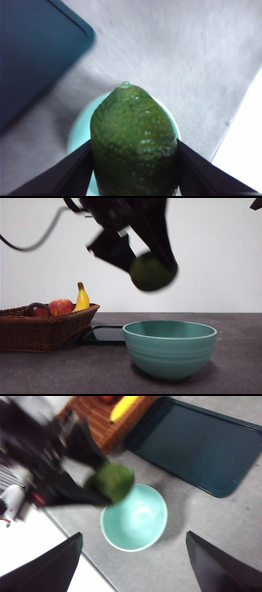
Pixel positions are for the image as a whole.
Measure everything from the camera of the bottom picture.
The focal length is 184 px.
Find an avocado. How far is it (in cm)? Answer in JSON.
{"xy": [111, 481], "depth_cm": 21.9}
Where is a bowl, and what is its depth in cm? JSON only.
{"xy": [135, 519], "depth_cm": 37.3}
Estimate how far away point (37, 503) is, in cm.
20.8
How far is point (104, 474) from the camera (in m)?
0.222
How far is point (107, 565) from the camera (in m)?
0.359
